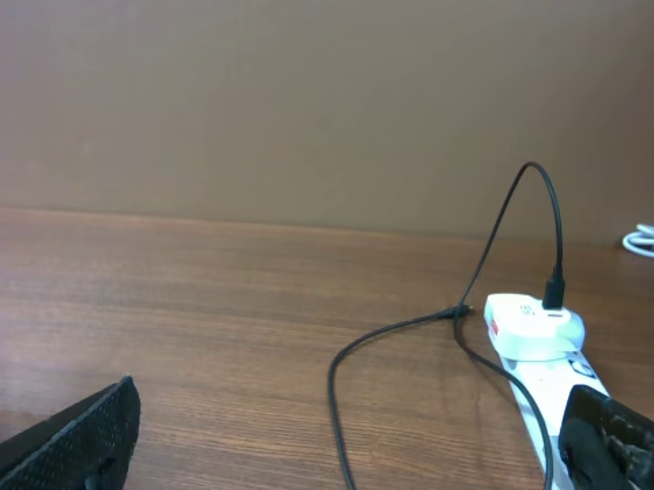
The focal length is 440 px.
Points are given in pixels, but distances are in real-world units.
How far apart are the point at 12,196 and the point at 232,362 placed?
550 mm

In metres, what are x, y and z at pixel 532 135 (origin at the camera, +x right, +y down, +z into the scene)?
(0.259, -0.138, 0.541)

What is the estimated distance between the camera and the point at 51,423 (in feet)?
0.244

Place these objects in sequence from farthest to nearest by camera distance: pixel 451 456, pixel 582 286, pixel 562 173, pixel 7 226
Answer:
pixel 7 226 → pixel 562 173 → pixel 582 286 → pixel 451 456

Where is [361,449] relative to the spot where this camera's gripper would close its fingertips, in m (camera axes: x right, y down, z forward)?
(0.019, 0.105, 0.205)

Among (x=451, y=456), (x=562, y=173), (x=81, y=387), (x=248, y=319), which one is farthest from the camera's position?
(x=562, y=173)

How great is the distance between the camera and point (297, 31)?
53.5cm

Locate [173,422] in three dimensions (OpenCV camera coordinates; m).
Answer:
(-0.110, 0.129, 0.325)

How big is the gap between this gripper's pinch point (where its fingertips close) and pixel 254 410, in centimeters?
26.2

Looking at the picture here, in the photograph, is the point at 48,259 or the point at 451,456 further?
the point at 48,259

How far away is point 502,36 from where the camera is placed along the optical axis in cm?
49.9

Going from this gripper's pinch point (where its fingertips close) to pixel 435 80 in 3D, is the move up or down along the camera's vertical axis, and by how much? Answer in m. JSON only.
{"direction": "up", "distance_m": 0.236}

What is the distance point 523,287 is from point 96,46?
61.1cm

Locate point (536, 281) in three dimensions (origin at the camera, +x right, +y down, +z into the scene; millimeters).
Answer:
(243, 42, 498)

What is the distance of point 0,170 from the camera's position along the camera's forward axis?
2.268ft

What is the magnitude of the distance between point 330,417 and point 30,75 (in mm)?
612

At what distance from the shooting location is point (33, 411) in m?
0.336

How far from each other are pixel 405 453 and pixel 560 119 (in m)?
0.444

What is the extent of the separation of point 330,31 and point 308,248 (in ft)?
0.876

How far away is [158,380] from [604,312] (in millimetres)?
432

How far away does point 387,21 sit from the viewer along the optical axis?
51.3 centimetres

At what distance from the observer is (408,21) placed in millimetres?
509

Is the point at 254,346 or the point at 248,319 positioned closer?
the point at 254,346

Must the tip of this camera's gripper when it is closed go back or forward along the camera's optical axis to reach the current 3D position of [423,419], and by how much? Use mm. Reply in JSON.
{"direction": "forward", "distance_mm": 227}

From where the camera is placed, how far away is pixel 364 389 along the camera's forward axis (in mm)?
350

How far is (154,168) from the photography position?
646 mm
